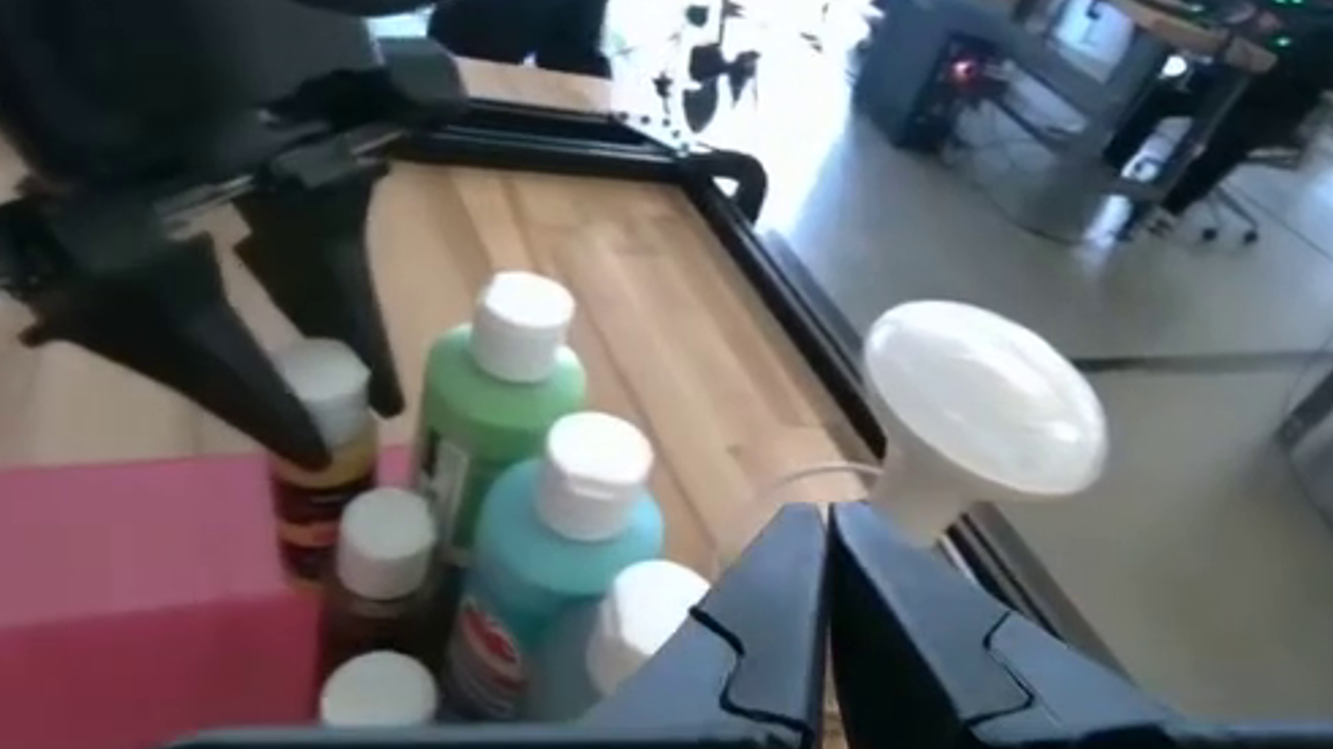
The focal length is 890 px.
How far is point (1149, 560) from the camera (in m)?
2.074
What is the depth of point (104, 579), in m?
0.302
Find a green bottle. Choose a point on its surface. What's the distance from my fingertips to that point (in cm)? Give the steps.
Where the fingertips would meet: at (844, 548), depth ≈ 10.9 cm
Green bottle: at (506, 381), depth ≈ 26.2 cm
Ahead = object depth - fingertip depth = 26.2 - 10.9 = 15.3 cm
Right of the fingertips ≈ -8.5 cm
Down from the fingertips ≈ -2.3 cm
Distance = √(ahead² + right² + down²) = √(15.3² + (-8.5)² + (-2.3)²) = 17.7 cm
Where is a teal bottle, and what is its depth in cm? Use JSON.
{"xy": [574, 525], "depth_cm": 22.3}
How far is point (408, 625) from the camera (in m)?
0.268
